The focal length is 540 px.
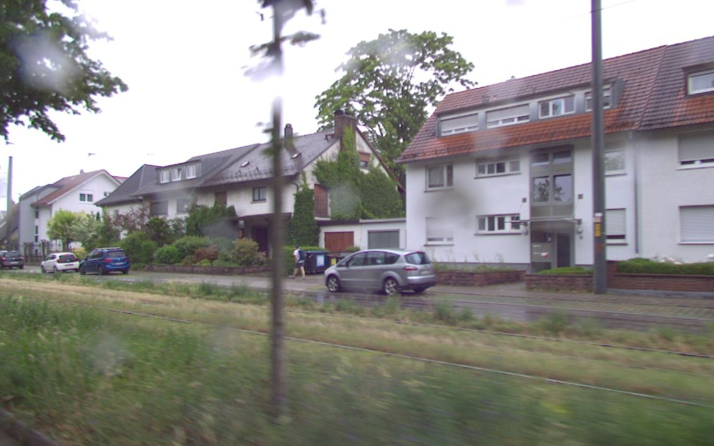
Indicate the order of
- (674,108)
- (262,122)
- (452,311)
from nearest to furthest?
(262,122) → (452,311) → (674,108)

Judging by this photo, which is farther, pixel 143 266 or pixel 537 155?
pixel 143 266

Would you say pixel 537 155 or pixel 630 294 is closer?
pixel 630 294

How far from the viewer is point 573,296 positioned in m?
17.3

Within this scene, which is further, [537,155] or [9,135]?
[537,155]

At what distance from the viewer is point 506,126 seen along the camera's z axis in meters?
27.1

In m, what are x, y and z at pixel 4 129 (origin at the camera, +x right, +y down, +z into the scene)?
(-5.95, -1.52, 9.12)

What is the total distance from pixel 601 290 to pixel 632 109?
31.1 feet

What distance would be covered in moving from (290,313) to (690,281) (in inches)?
479

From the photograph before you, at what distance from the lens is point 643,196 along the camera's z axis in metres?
21.7

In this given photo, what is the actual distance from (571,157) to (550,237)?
206 inches

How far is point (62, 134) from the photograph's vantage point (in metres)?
9.91

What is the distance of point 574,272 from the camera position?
62.6 ft

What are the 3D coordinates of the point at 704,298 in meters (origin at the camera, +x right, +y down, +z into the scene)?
(10.45, 2.20, 15.98)

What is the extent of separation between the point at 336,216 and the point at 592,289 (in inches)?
859

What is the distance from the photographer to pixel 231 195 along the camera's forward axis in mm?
40529

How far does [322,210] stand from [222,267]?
26.3 feet

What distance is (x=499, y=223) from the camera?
86.5ft

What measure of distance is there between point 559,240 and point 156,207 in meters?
35.9

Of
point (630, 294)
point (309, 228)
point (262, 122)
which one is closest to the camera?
point (262, 122)

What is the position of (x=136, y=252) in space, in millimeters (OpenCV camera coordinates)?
(-16058, 2106, 39129)

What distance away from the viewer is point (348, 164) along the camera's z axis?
125 ft

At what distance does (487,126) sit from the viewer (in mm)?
27840
